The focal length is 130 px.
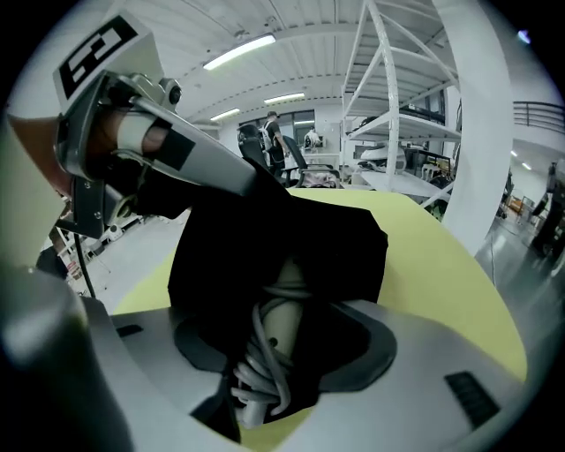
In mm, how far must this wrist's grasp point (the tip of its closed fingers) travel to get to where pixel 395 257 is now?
207

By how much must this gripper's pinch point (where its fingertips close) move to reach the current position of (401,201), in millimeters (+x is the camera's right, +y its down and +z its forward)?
(397, -139, 249)

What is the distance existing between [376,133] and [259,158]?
1234mm

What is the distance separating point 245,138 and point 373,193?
1.359 m

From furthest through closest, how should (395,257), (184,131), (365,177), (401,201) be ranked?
(365,177) > (401,201) > (395,257) > (184,131)

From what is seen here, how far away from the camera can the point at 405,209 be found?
30.7 cm

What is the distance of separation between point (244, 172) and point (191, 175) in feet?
0.116

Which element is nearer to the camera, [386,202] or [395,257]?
[395,257]

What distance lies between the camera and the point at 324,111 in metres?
3.790

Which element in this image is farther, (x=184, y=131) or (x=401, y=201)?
(x=401, y=201)

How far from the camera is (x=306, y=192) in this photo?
1.640 feet

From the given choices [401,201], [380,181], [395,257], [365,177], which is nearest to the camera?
[395,257]

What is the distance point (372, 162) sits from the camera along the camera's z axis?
1026mm

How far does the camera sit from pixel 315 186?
1311 mm

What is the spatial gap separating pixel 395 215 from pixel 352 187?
2.313 m

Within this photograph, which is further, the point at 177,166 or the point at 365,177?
the point at 365,177

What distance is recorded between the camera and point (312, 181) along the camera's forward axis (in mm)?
1299

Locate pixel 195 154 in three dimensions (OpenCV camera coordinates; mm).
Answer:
(-52, -43, 66)

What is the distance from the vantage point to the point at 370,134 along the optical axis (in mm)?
1103

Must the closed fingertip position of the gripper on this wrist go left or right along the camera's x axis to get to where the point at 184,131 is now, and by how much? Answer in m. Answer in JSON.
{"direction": "left", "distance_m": 0.049}

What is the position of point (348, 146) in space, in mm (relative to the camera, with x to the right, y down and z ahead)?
(2259, -2817, 3990)

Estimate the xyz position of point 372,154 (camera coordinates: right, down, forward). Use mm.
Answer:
(807, -672, 998)

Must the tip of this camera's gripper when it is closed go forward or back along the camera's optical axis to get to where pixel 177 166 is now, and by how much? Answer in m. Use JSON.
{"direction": "back", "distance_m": 0.045}

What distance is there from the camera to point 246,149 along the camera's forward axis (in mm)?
1321

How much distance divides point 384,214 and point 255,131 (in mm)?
1399

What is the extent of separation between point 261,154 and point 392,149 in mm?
1199

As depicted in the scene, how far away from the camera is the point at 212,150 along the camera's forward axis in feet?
0.234
